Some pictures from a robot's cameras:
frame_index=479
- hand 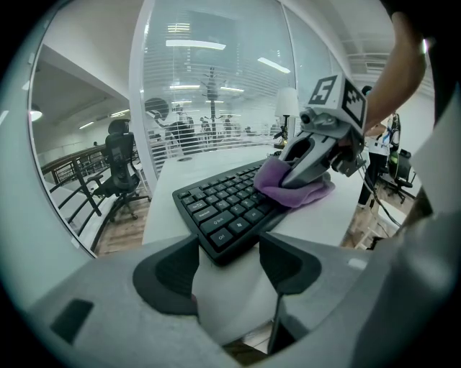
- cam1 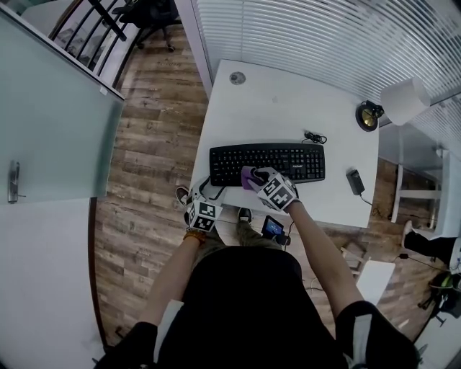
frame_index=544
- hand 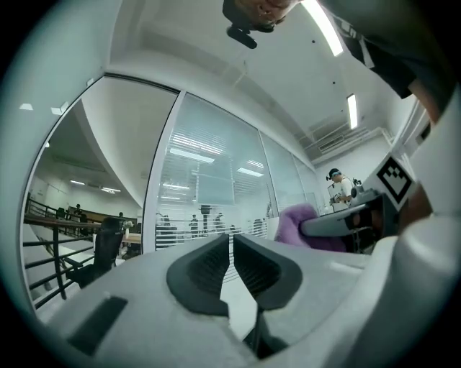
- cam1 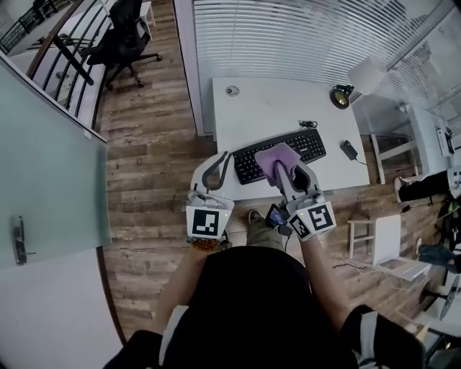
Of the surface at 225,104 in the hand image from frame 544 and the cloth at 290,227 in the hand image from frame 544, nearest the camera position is the cloth at 290,227 in the hand image from frame 544.
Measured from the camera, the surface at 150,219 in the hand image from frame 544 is 441 mm away.
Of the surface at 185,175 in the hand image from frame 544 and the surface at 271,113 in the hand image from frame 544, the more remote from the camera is the surface at 271,113 in the hand image from frame 544.
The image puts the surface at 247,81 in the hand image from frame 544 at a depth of 1557 mm.
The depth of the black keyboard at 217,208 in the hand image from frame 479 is 143 mm.
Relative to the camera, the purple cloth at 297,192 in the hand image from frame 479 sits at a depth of 139 mm.
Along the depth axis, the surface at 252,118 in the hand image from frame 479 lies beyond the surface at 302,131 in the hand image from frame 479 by 461 mm.
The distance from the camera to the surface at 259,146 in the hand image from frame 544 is 1313 mm.
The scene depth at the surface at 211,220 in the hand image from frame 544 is 655 mm.
